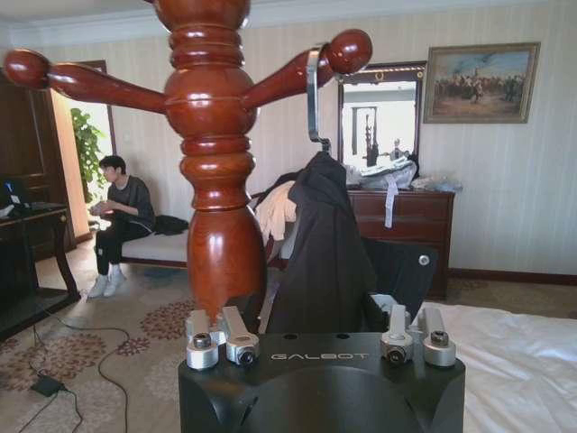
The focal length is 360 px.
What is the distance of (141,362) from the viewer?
2161 millimetres

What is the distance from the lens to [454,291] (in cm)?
305.1

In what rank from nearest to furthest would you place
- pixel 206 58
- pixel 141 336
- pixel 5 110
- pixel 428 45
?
1. pixel 206 58
2. pixel 141 336
3. pixel 428 45
4. pixel 5 110

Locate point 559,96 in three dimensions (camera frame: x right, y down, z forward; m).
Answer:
(2.161, -0.998, 2.834)

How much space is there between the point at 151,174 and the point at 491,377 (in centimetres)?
363.3

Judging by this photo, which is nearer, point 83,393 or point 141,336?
point 83,393

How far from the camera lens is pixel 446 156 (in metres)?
3.124

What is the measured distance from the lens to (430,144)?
3.132 metres

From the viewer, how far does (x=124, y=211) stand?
3256 millimetres

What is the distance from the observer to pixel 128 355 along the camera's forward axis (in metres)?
2.224

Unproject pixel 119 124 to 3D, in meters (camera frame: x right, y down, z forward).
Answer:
(-1.845, -1.036, 3.804)

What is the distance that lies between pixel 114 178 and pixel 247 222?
3.277m

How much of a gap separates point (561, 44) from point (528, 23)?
0.296 metres

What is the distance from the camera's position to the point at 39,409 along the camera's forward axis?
1.789 meters

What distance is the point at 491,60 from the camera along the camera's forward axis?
9.407 ft

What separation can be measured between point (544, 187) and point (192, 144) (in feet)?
11.543

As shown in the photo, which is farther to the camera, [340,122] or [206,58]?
[340,122]
